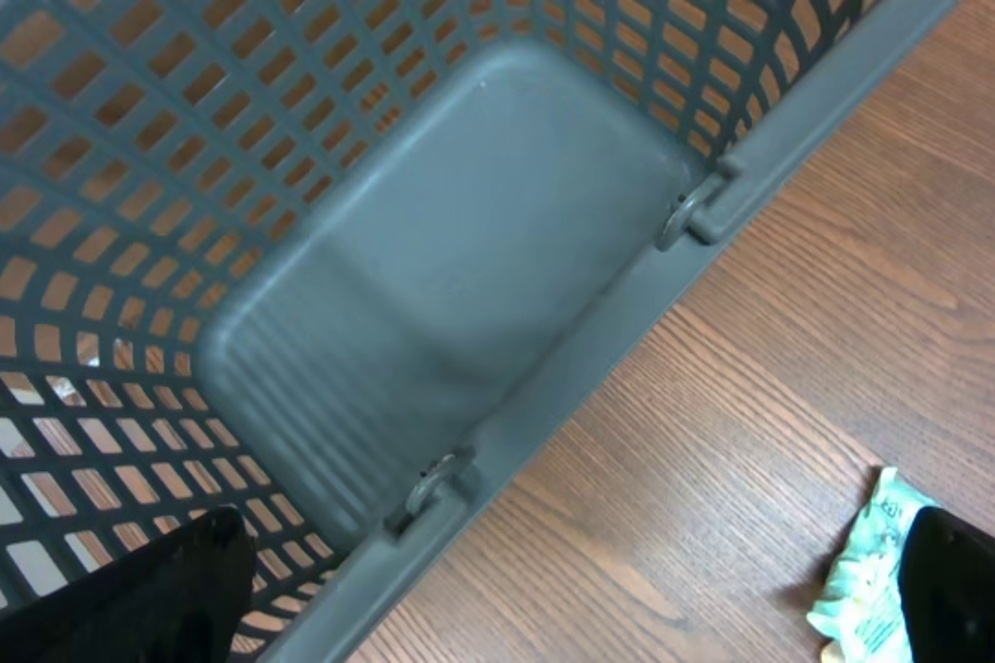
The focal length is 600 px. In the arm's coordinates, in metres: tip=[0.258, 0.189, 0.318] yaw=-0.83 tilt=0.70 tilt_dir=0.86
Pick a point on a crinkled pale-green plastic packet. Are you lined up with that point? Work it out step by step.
Crinkled pale-green plastic packet: at (854, 616)
Spot straight below the gripper: (594, 495)
Gap right in the image: about 0.151 m
Gap up in the image: about -0.066 m
Image right, in the arm's axes = (cos(yaw), sin(yaw)) = (cos(-0.83), sin(-0.83)) = (0.675, -0.738)
Image up, in the arm's axes = (-sin(yaw), cos(yaw)) = (0.738, 0.675)
Move = gap right * image right + gap up * image up = 0.151 * (0.675, -0.738) + (-0.066) * (0.738, 0.675) = (0.053, -0.156) m
New position = tip + move = (0.258, 0.189) + (0.053, -0.156) = (0.311, 0.033) m
Distance to move = sqrt(0.053^2 + (-0.156)^2) = 0.165 m
Lined up (within 0.02 m)? 0.165 >= 0.02, so no
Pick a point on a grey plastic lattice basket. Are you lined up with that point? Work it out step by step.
Grey plastic lattice basket: at (343, 214)
Spot straight below the gripper: (594, 495)
Gap right in the image: about -0.186 m
Gap up in the image: about 0.203 m
Image right, in the arm's axes = (cos(yaw), sin(yaw)) = (cos(-0.83), sin(-0.83)) = (0.675, -0.738)
Image up, in the arm's axes = (-sin(yaw), cos(yaw)) = (0.738, 0.675)
Move = gap right * image right + gap up * image up = -0.186 * (0.675, -0.738) + 0.203 * (0.738, 0.675) = (0.024, 0.274) m
New position = tip + move = (0.258, 0.189) + (0.024, 0.274) = (0.282, 0.463) m
Distance to move = sqrt(0.024^2 + 0.274^2) = 0.275 m
Lined up (within 0.02 m)? 0.275 >= 0.02, so no
